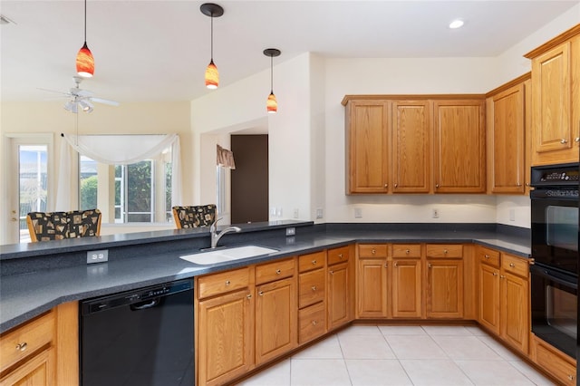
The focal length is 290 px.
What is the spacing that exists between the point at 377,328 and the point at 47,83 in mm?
5438

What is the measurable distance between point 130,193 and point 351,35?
14.5 ft

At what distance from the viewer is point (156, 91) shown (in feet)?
15.1

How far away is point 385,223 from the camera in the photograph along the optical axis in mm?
3471

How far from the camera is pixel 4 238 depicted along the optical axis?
4867 millimetres

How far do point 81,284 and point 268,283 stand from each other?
1170 millimetres

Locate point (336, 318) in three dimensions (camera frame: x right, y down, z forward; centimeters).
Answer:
(44, 119, 273)

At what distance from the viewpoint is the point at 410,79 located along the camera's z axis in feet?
11.3

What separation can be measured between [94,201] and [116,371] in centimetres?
448

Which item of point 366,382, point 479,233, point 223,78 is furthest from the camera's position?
point 223,78

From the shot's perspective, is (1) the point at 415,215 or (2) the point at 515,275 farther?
(1) the point at 415,215

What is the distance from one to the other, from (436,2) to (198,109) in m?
3.85

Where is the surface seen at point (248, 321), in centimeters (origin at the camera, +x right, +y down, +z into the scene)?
(-29, 91, 205)

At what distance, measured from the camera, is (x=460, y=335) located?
275 centimetres

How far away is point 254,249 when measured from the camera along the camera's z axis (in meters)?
2.45

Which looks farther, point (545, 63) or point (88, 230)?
point (88, 230)

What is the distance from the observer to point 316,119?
3371 millimetres

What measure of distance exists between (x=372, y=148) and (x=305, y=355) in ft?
7.07

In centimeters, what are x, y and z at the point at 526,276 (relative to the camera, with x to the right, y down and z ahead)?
(182, 64, 222)

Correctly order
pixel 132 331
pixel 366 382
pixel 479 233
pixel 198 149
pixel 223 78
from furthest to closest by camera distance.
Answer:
1. pixel 198 149
2. pixel 223 78
3. pixel 479 233
4. pixel 366 382
5. pixel 132 331

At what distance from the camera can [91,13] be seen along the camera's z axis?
2.50 m

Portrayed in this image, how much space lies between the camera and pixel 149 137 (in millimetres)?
5074

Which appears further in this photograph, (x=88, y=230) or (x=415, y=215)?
(x=415, y=215)
